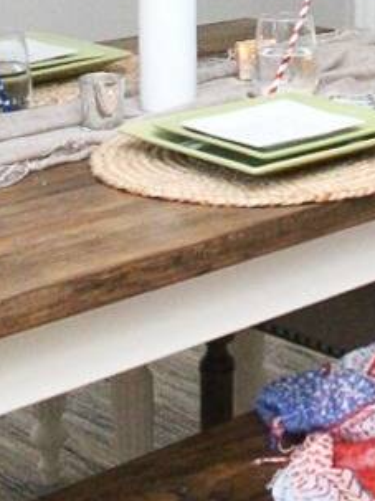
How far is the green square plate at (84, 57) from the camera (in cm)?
223.8
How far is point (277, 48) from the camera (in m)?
2.033
